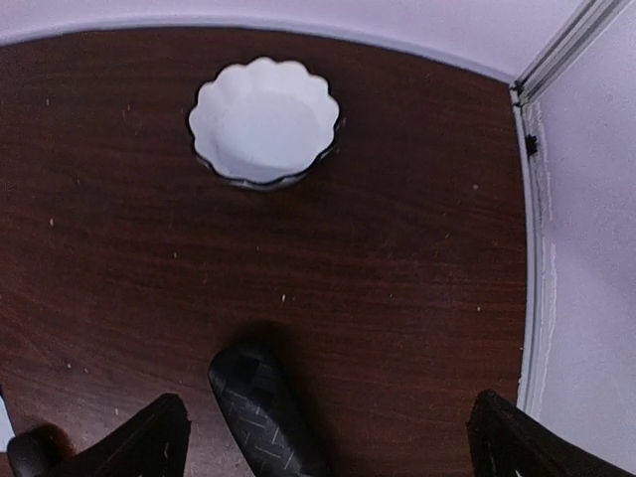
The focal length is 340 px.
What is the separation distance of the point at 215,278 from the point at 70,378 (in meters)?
0.188

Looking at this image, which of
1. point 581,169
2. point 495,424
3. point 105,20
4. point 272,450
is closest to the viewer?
point 495,424

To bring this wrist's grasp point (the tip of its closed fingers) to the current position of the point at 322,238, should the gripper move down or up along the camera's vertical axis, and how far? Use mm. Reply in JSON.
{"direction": "up", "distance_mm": 53}

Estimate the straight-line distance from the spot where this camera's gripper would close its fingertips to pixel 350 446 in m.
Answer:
0.214

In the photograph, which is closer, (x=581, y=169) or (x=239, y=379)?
(x=239, y=379)

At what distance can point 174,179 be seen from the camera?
12.02 inches

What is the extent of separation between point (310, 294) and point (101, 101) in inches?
13.03

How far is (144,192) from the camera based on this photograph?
29.9 centimetres

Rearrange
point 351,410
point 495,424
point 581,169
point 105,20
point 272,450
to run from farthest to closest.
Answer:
point 105,20 → point 581,169 → point 351,410 → point 272,450 → point 495,424

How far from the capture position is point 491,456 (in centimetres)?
7.6

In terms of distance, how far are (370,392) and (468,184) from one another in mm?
232

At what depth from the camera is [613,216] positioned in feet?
0.855

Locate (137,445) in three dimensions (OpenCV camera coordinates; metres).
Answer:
(-0.047, 0.053, 0.065)

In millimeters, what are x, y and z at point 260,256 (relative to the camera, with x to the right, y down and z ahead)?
(-55, 18, 295)

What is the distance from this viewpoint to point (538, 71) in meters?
0.367

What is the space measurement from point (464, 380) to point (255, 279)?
8.58 inches

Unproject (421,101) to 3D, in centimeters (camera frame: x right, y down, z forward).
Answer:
(11.4, -15.5, 35.7)

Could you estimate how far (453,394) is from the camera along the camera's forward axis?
0.916ft

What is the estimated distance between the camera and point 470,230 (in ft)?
1.056

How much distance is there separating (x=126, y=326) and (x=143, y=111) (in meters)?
0.229

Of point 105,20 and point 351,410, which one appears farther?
point 105,20

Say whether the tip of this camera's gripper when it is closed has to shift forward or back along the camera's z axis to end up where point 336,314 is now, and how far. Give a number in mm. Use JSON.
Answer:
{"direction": "forward", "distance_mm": 197}

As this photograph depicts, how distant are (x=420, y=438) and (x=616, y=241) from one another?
0.277m

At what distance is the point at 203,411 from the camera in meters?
0.255

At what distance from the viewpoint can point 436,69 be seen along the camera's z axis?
375 millimetres

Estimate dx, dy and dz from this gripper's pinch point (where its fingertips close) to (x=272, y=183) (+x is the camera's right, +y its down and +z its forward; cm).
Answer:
(-4.2, -9.7, 17.4)
